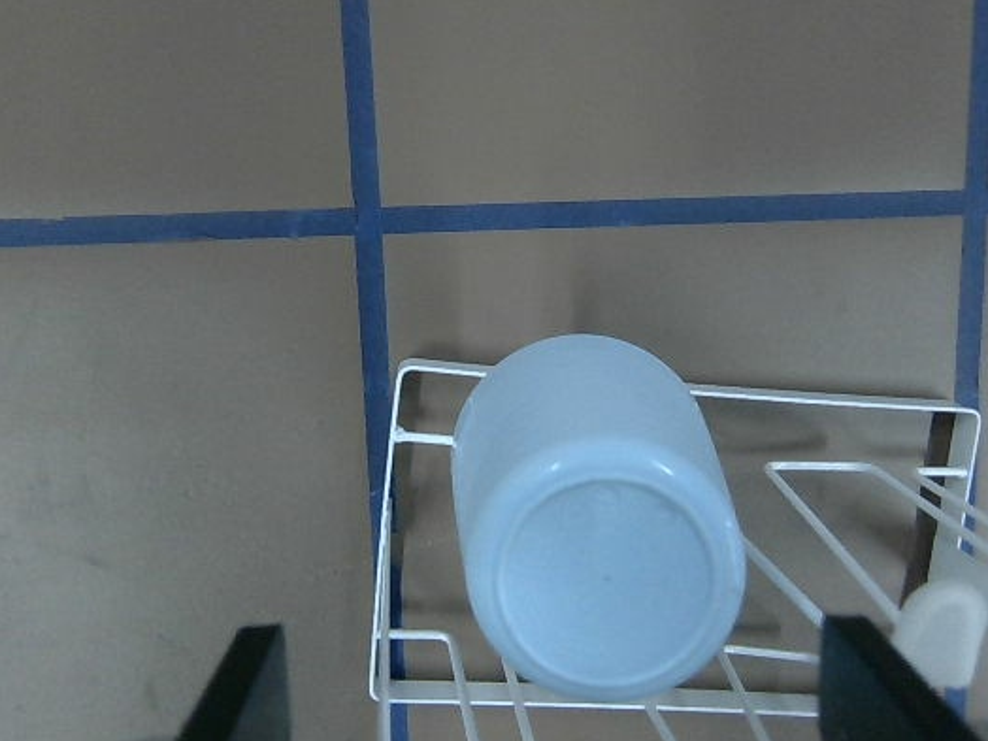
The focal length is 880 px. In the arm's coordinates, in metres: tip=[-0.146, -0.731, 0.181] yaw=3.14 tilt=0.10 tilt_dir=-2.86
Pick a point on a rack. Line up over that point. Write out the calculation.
Rack: pixel (924, 483)
Going straight down, the gripper lands at: (534, 604)
Gap right in the picture ≈ 0.174 m
Gap up in the picture ≈ -0.023 m (as if seen from straight overhead; perspective puts the point's pixel above the landing spot)
Picture right, in the arm's axes = (cos(yaw), sin(yaw)) = (cos(3.14), sin(3.14)) = (-1.000, 0.002)
Picture up, in the arm's axes = (-sin(yaw), cos(yaw)) = (-0.002, -1.000)
Move = gap right * picture right + gap up * picture up = 0.174 * (-1.000, 0.002) + (-0.023) * (-0.002, -1.000) = (-0.174, 0.023) m
Target = tip + move = (-0.146, -0.731) + (-0.174, 0.023) = (-0.320, -0.708) m
Distance to move = sqrt((-0.174)^2 + 0.023^2) = 0.176 m
Lined up already (within 0.02 m)? 0.176 >= 0.02, so no
